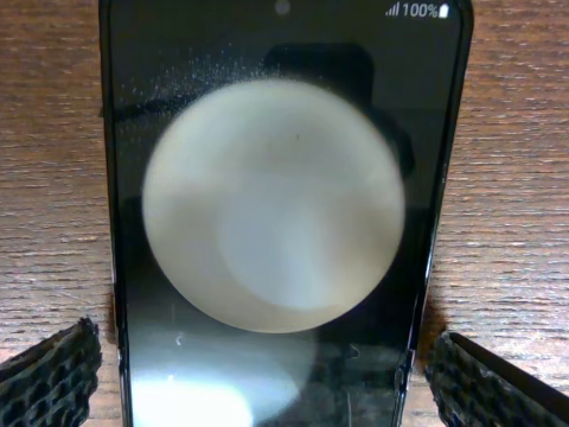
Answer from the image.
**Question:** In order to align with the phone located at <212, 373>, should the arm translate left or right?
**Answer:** My answer: left.

